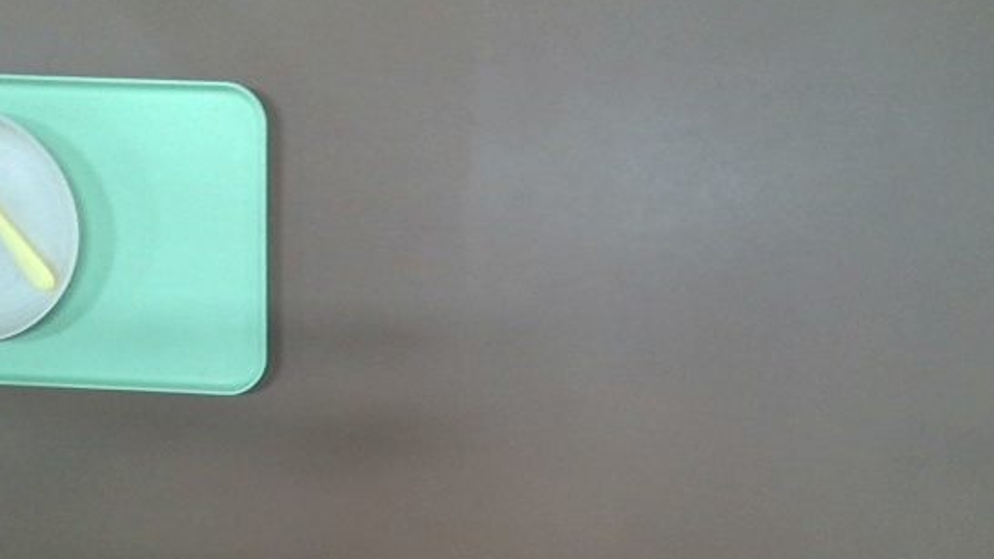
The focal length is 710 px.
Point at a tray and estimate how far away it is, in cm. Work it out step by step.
Location: (162, 157)
Opposite edges: (76, 387), (87, 79)
Size in pixels = √((87 - 76)² + (387 - 79)²) = 308 px
True size ≈ 26.8 cm
Depth = focal length × true size / size in pixels = 710 × 26.8 / 308 = 61.8 cm
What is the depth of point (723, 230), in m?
0.597
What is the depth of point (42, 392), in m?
0.640
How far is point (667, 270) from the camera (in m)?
0.604
